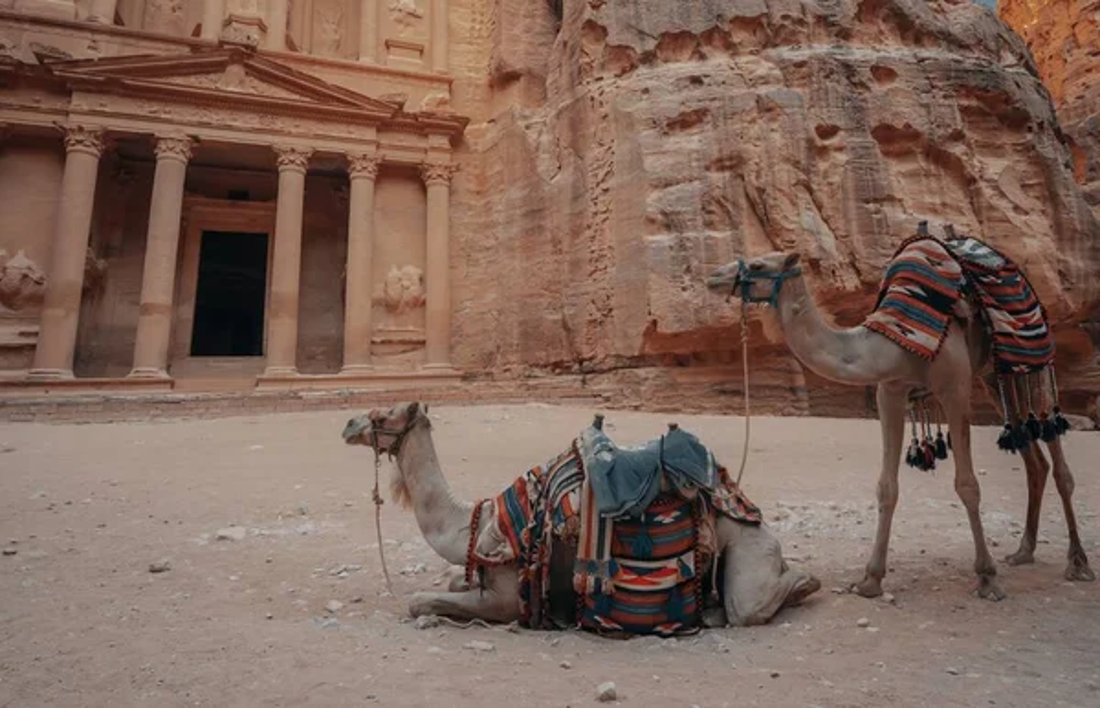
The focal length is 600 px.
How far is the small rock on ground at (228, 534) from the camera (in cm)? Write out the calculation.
Opposite edges: (214, 534), (246, 533)
Physical span ≈ 24.3 cm
Span in pixels = √((246 - 214)² + (534 - 533)²) = 32 px
Distance from the camera = focal length × physical span / span in pixels = 600 × 24.3 / 32 = 455.6 cm
